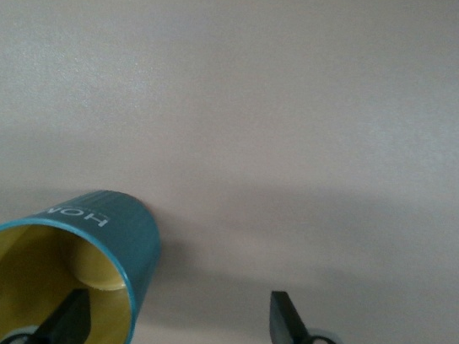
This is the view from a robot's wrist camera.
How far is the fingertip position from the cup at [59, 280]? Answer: 10.6 centimeters.
